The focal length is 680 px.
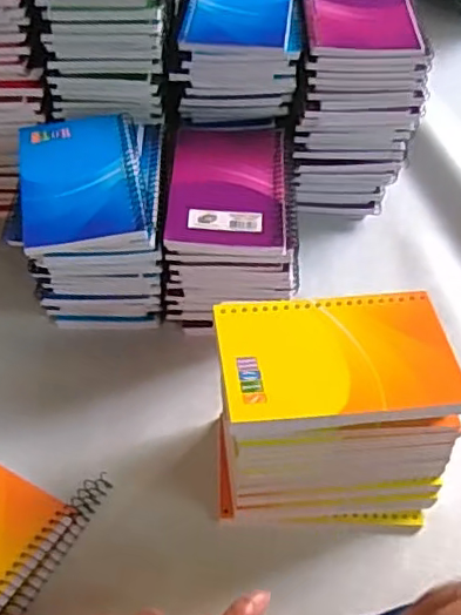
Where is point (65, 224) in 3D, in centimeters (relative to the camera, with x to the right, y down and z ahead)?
(-11.1, -5.6, 44.7)

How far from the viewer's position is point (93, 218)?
450 mm

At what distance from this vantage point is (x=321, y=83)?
0.527m

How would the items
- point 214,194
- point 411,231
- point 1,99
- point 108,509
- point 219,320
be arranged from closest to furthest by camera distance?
1. point 219,320
2. point 108,509
3. point 214,194
4. point 1,99
5. point 411,231

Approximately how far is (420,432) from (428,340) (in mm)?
54

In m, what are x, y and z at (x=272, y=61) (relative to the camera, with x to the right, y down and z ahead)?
(0.032, -0.187, 0.518)

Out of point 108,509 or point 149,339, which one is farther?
point 149,339

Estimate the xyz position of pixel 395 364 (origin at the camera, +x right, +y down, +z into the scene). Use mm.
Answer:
(90, 31, 379)

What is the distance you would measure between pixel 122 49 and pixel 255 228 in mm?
179

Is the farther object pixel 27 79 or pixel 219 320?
pixel 27 79

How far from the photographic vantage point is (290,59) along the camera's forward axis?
0.513 meters

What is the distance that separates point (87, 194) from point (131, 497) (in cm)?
20.9

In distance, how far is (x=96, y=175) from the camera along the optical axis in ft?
1.572

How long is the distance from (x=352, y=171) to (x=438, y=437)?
277 millimetres

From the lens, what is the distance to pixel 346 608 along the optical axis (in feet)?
1.358

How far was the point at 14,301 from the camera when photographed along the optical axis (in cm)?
56.2

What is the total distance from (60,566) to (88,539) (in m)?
0.024

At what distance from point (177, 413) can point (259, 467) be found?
0.114 meters

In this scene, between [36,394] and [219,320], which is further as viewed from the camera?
[36,394]

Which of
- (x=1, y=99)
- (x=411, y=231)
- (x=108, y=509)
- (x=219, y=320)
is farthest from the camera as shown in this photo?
(x=411, y=231)

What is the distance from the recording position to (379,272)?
60.0 centimetres

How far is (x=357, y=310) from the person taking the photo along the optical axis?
0.405 m

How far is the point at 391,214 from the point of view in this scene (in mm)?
640
